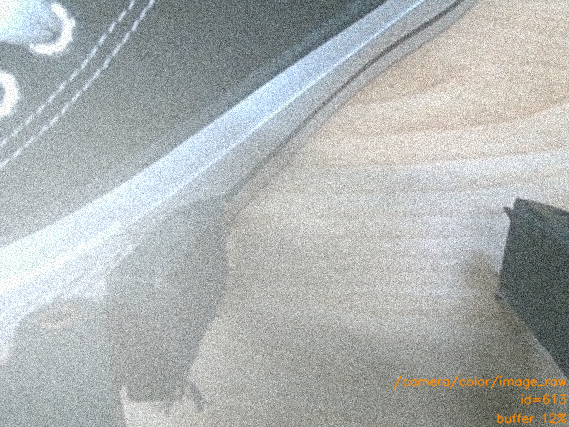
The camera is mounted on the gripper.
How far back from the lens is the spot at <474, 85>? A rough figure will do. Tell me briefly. Its depth is about 129 mm.
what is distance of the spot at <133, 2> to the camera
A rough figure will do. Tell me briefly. Roughly 92 mm from the viewpoint.
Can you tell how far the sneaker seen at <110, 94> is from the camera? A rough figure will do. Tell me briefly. Depth: 95 mm.
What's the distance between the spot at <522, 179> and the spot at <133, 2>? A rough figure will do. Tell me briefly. Looks like 109 mm.
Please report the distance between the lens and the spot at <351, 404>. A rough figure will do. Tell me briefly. Its depth is about 96 mm.
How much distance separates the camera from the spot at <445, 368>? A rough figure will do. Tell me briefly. Approximately 97 mm.
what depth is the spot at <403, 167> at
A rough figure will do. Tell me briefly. Somewhere near 119 mm.
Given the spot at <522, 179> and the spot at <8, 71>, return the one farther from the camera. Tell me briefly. It would be the spot at <522, 179>.
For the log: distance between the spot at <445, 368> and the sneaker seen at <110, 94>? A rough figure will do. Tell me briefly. I get 100 mm.
